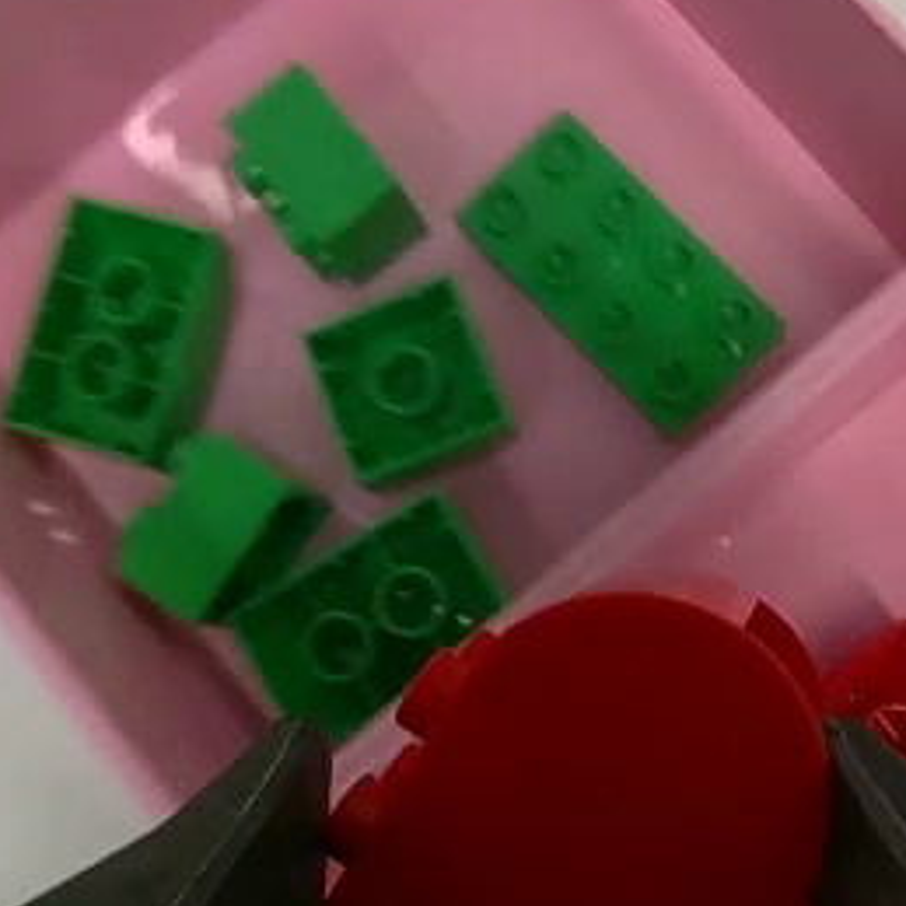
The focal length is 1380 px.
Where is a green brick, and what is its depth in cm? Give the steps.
Position in the image: (564, 218)
Edges: (510, 164), (730, 384)
Apparent span = √((730 - 510)² + (384 - 164)²) = 311 px
Real span ≈ 6.2 cm
Depth = focal length × real span / apparent span = 1380 × 6.2 / 311 = 27.5 cm
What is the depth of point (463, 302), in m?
0.261
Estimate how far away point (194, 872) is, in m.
0.099
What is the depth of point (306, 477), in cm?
28.0
